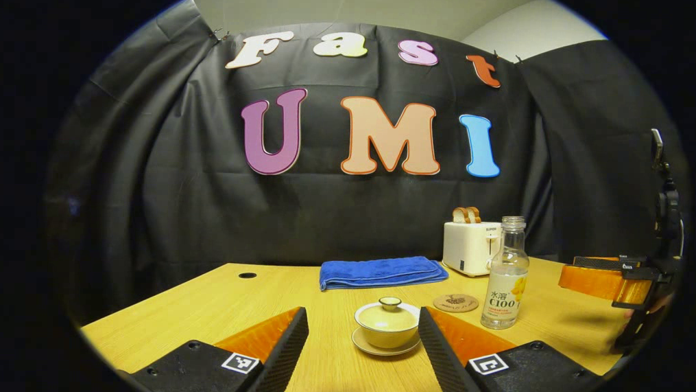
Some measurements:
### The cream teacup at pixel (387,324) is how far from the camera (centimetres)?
20.8 centimetres

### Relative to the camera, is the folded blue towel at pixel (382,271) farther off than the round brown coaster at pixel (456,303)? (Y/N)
Y

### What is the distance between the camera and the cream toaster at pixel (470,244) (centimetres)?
48.8 centimetres

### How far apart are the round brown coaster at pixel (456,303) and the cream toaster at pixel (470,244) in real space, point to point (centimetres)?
20.9 centimetres

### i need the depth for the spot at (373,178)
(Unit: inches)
27.1 inches

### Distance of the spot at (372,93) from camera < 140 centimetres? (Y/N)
Y

